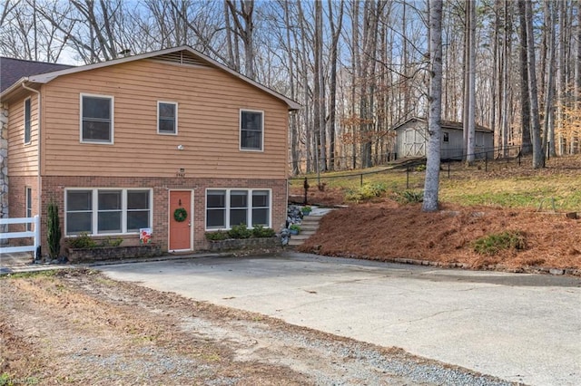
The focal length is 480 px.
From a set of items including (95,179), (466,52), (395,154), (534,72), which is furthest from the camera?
(395,154)

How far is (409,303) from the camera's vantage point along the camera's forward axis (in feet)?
25.0

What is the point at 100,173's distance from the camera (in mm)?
13695

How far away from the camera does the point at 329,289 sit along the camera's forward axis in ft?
29.2

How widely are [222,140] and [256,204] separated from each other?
250 cm

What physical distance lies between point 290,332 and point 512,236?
7690 mm

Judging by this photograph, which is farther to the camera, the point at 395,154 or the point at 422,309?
the point at 395,154

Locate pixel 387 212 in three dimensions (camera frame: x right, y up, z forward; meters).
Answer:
(3.17, -0.64, 15.81)

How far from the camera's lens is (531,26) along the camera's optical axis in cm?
2131

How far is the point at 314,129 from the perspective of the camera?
36.7 m

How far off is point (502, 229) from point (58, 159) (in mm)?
11783

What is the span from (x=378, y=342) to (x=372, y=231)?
9.27 m

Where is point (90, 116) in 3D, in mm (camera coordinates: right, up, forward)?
(-5670, 2173, 13672)

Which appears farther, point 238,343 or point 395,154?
point 395,154

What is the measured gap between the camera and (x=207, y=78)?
1559 centimetres

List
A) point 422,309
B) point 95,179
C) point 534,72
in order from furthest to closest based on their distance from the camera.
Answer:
point 534,72 > point 95,179 > point 422,309

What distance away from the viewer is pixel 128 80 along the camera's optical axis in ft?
46.5

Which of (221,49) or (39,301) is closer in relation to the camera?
(39,301)

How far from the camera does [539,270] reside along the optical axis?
403 inches

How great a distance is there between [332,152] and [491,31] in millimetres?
14825

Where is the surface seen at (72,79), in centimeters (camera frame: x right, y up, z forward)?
(-601, 314, 1329)

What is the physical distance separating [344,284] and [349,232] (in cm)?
584

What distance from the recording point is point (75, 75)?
1333 cm
